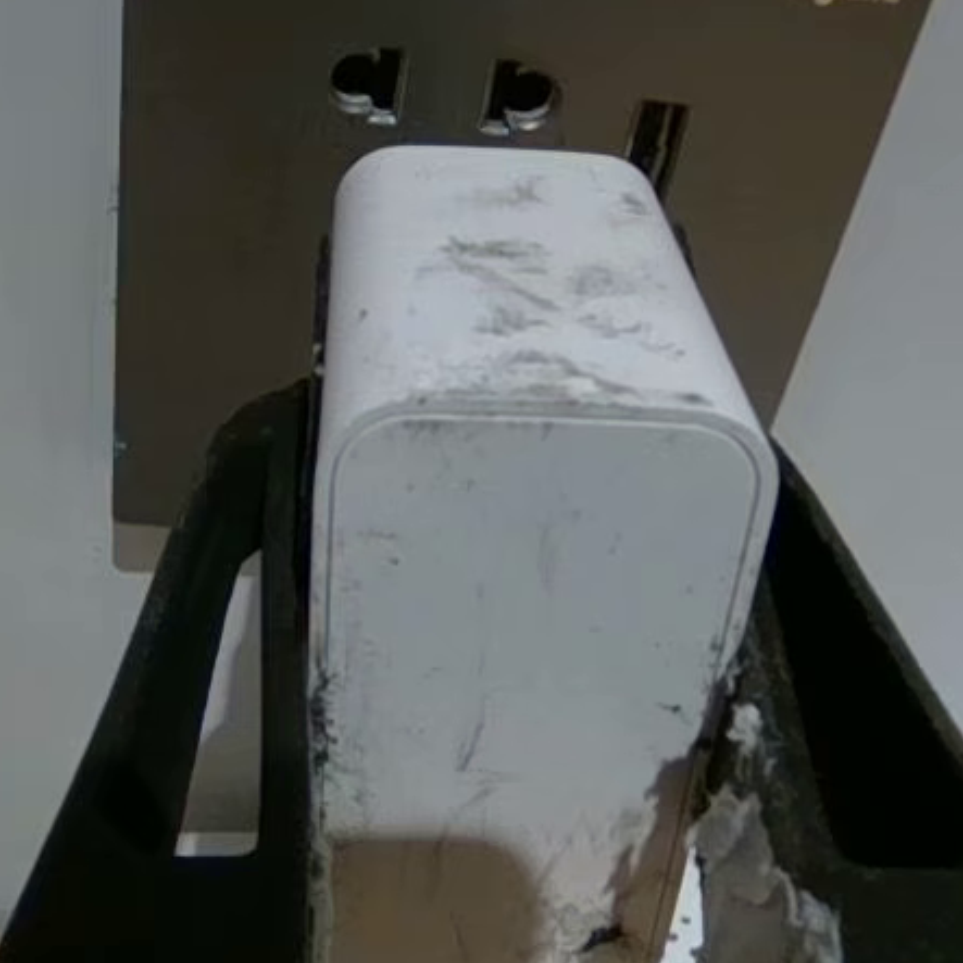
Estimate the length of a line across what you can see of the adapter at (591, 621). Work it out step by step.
Actual size ≈ 3.0 cm
Edge pixels: (309, 612), (746, 627)
Size in the image = √((746 - 309)² + (627 - 612)²) = 437 px
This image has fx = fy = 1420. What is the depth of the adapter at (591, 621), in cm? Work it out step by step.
Depth = focal length × actual size / size in the image = 1420 × 3.0 / 437 = 9.7 cm
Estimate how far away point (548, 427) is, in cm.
8.8
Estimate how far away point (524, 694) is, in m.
0.099
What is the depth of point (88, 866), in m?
0.079
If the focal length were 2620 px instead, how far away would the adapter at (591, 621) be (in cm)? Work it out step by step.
Depth = focal length × actual size / size in the image = 2620 × 3.0 / 437 = 18.0 cm
